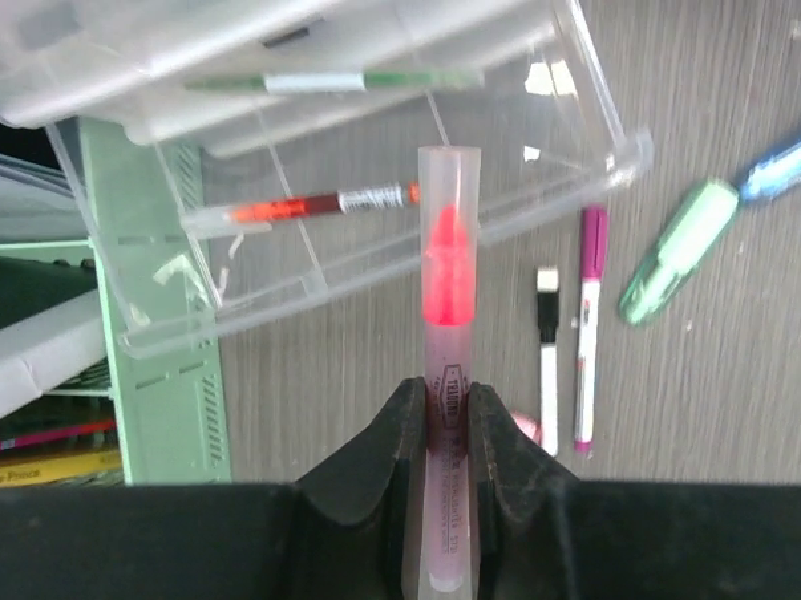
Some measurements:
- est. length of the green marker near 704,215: 87mm
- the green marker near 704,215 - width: 24mm
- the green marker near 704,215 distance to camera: 298mm
